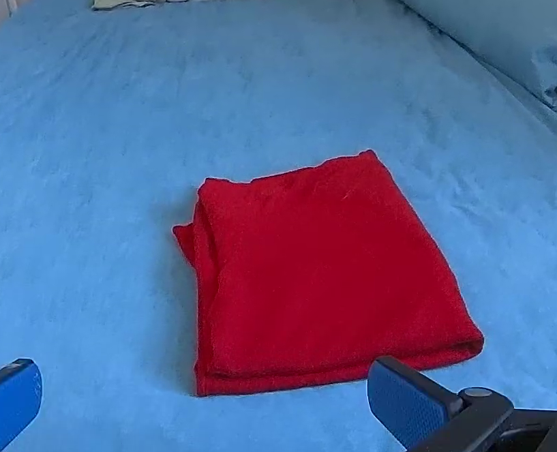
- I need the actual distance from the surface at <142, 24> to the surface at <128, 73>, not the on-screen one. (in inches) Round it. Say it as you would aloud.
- fifteen inches
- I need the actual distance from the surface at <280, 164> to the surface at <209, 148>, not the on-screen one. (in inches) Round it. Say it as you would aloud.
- four inches
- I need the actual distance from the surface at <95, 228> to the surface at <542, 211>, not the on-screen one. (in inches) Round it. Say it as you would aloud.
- nineteen inches
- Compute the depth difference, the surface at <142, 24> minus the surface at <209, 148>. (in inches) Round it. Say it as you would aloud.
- twenty-one inches
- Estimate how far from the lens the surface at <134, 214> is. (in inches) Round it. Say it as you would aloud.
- twenty inches
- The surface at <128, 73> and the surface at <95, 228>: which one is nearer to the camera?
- the surface at <95, 228>
